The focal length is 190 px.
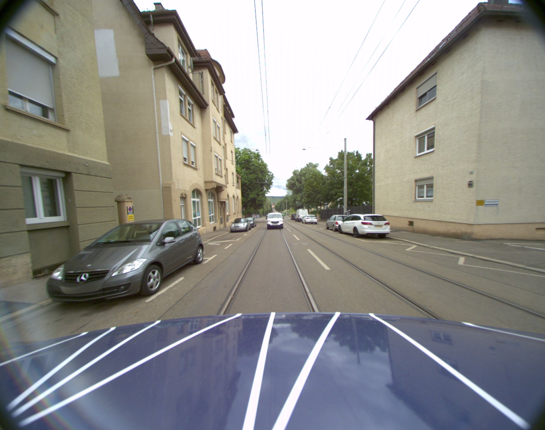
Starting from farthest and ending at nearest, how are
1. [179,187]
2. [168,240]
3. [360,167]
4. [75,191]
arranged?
1. [360,167]
2. [179,187]
3. [75,191]
4. [168,240]

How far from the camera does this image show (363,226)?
10.9m

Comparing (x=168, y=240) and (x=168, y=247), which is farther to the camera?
(x=168, y=240)

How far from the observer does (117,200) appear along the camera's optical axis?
7659mm

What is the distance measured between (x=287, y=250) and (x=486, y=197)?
899cm

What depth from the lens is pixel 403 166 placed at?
1307cm

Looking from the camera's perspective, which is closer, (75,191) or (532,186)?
(75,191)

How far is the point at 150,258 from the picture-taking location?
4116mm

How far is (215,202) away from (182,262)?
15.7 metres

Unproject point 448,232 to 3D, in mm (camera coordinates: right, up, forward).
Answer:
(8985, -793, 9808)

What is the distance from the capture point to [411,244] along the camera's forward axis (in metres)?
9.43

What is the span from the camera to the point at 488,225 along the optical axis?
8.48m

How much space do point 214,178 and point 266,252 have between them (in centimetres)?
1131

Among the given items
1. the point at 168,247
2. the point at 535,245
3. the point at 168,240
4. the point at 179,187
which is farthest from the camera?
the point at 179,187

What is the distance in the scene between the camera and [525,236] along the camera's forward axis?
8562 millimetres

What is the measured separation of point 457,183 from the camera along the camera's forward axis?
9270 mm

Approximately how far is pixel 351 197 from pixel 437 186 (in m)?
30.0

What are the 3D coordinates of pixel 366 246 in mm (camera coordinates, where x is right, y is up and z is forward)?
(4421, -1388, 9093)

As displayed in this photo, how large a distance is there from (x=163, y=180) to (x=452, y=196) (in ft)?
51.5

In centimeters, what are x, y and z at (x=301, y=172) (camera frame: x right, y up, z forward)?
(848, 1336, 5763)

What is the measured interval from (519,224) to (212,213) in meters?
20.8

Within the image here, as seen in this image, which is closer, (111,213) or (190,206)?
(111,213)

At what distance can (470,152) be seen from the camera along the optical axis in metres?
8.59
